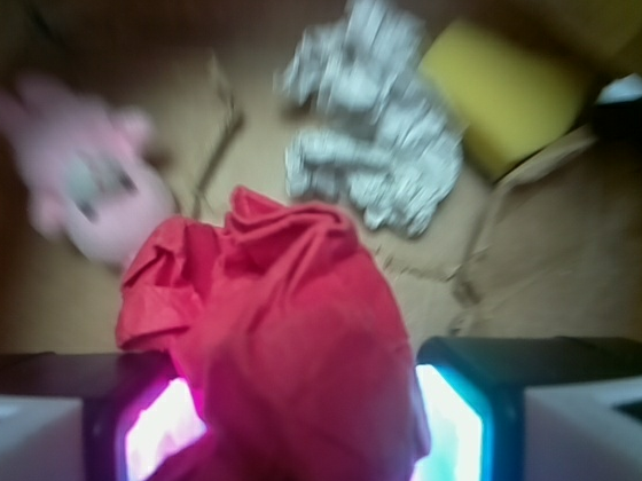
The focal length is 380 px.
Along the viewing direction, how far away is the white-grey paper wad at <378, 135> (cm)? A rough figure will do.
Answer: Looks like 13 cm.
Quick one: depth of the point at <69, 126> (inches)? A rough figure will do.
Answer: Depth: 5 in.
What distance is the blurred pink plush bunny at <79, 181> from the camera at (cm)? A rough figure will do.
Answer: 11 cm.
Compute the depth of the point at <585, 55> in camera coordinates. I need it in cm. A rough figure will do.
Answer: Maybe 12 cm.
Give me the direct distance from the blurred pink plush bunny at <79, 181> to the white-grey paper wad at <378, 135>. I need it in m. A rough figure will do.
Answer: Roughly 0.10 m in a straight line.
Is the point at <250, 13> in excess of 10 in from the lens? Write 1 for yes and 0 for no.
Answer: 0
